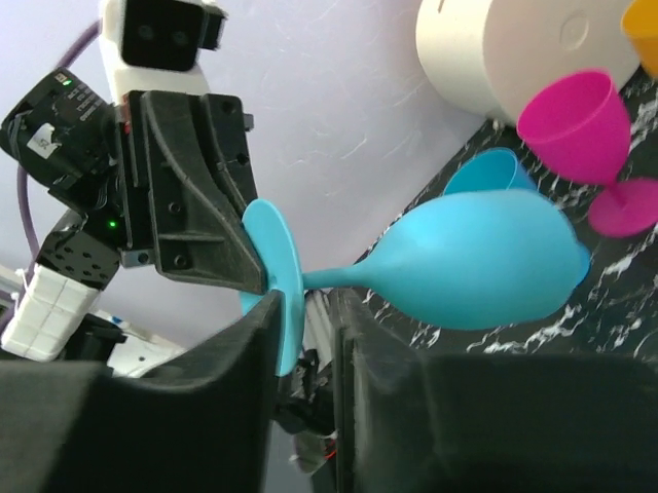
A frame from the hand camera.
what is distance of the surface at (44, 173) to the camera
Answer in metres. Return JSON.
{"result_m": 0.28}
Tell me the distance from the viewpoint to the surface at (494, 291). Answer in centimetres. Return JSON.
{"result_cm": 19}
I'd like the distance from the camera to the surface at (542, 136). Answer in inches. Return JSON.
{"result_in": 16}
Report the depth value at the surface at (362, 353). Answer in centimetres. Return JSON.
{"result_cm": 8}
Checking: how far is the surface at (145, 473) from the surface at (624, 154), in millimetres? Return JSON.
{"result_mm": 462}
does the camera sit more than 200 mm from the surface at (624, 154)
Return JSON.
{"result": true}
